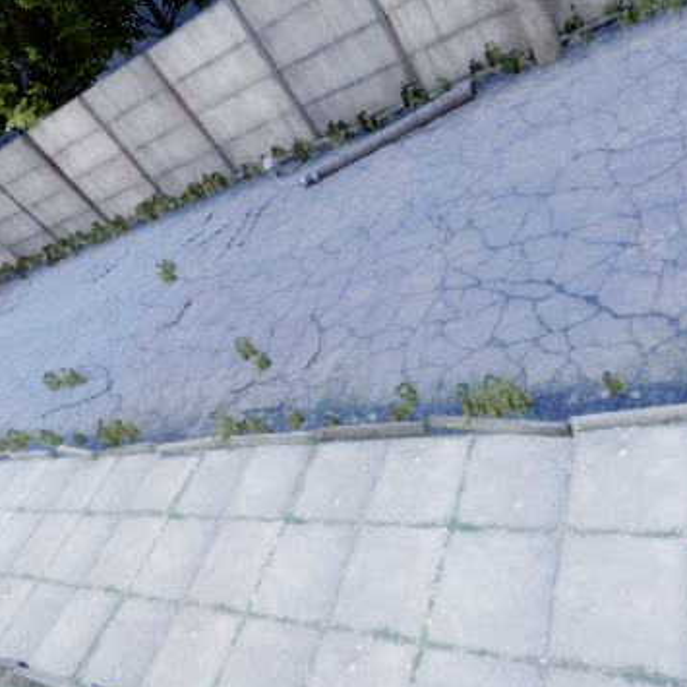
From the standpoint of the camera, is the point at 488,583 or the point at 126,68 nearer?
the point at 488,583

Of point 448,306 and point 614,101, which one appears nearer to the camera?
point 448,306

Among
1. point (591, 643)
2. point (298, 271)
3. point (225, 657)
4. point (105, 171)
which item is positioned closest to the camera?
point (591, 643)

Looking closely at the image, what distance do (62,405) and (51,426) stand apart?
51cm

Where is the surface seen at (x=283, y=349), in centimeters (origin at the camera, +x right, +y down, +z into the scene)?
(-87, 9, 928)

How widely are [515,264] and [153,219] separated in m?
14.0

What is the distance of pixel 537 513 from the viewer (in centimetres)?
510

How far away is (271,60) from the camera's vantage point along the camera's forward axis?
14.4 metres

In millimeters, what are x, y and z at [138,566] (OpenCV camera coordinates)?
(-2441, 2668, 7571)

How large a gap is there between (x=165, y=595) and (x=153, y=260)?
423 inches

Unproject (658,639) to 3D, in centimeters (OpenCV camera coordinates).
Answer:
(206, 193, 396)

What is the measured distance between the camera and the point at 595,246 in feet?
23.1

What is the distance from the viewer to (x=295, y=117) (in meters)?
15.3

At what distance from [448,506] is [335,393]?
2.54 m

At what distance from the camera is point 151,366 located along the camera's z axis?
1145 cm

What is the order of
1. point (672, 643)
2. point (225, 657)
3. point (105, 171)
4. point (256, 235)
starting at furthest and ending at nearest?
point (105, 171) > point (256, 235) > point (225, 657) > point (672, 643)

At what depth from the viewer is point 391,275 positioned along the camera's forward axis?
29.7 ft

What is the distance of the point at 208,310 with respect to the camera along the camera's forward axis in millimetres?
11868

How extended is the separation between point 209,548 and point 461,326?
3863mm

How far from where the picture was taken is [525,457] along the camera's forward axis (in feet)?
18.2

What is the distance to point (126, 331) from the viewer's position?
44.1ft

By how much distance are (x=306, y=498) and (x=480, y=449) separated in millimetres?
2033

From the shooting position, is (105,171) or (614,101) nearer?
(614,101)
